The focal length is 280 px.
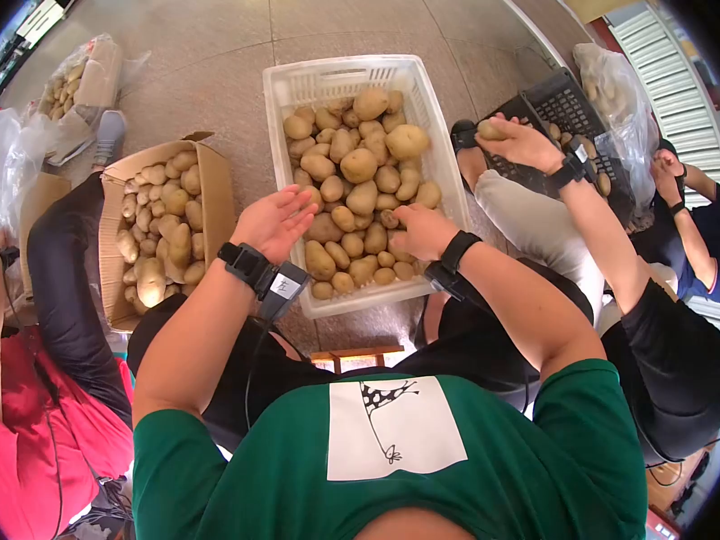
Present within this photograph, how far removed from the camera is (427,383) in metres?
0.285

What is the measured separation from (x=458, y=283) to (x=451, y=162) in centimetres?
23.1

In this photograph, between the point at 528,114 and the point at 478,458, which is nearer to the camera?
the point at 478,458

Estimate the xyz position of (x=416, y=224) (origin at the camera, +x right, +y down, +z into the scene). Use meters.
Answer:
(0.081, -0.064, 0.385)

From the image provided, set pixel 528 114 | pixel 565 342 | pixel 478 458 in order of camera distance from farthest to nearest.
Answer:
pixel 528 114
pixel 565 342
pixel 478 458

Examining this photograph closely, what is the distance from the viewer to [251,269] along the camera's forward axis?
27.9 centimetres

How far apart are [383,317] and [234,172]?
0.556 metres

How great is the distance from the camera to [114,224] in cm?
47.2

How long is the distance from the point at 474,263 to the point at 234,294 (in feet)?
0.939

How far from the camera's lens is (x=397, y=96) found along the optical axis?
0.533 meters

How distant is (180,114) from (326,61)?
20.60 inches

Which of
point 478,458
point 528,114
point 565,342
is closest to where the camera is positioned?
point 478,458

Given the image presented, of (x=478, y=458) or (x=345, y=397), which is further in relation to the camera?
(x=345, y=397)

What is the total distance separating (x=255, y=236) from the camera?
288mm

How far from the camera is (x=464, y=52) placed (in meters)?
0.726

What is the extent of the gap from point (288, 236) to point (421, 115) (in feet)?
1.293

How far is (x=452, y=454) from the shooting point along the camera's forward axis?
18.5cm

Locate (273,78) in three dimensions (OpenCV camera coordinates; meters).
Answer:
(-0.155, -0.363, 0.411)

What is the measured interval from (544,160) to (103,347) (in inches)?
32.15

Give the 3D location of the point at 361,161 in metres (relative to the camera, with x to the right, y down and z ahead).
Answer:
(0.005, -0.202, 0.488)

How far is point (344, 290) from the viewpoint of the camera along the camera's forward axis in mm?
489

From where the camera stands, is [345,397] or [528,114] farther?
[528,114]

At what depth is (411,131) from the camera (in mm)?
471
